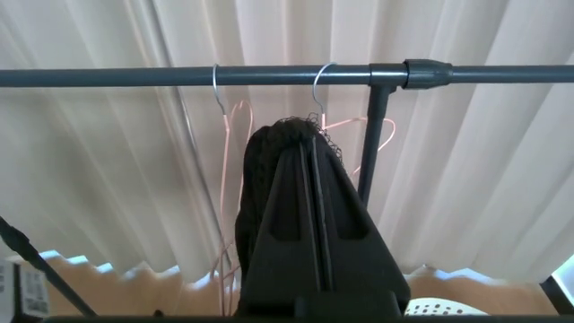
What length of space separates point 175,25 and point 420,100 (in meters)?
0.65

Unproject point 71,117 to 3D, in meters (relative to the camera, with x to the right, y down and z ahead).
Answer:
(-0.653, -0.134, 0.873)

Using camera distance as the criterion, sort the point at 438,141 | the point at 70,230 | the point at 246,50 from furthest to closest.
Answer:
the point at 70,230
the point at 438,141
the point at 246,50

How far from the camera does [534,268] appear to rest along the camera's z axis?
1.23 meters

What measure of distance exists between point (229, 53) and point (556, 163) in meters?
1.02

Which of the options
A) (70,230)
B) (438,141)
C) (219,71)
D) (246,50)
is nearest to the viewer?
(219,71)

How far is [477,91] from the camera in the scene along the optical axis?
0.75 meters

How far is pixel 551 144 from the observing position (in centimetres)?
83.6

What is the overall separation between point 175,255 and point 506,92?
1.31 metres

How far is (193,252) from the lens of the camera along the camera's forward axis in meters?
1.29

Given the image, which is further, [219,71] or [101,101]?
[101,101]

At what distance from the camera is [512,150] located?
85.7 cm

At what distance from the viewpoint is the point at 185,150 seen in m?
0.89

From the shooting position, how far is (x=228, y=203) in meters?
1.06

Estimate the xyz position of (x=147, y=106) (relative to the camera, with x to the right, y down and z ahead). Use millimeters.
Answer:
(-402, -162, 841)

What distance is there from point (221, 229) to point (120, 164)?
42.7 centimetres

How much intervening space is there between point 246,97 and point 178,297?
107.2 centimetres

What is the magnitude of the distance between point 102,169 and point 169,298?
72.3 cm

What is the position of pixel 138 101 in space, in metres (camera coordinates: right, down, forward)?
(-0.422, -0.172, 0.827)

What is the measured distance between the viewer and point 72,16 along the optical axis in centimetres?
68.5

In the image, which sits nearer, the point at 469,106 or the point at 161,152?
the point at 469,106

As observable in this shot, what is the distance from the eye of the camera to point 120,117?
85.4 centimetres

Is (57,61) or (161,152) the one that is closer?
(57,61)
